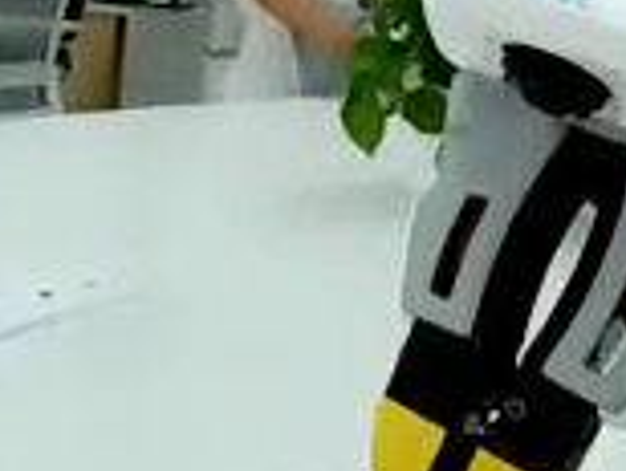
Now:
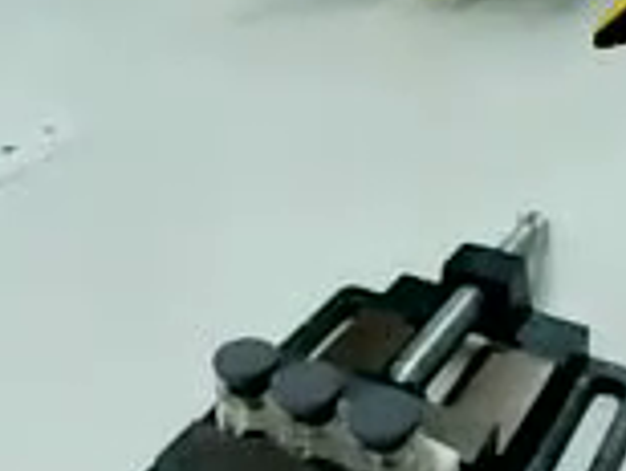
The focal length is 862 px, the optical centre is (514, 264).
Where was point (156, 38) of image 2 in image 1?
[197, 218]
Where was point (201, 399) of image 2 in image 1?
out of view
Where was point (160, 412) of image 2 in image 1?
out of view
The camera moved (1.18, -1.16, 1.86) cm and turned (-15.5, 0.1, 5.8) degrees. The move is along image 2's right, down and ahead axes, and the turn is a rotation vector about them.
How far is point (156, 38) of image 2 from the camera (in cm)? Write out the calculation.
Match in image 1: (197, 218)
Lens distortion: too large to triangulate
Estimated depth: about 68.9 cm
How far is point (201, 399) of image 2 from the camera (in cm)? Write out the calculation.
Match in image 1: out of view, so can't triangulate
Estimated depth: about 30.5 cm
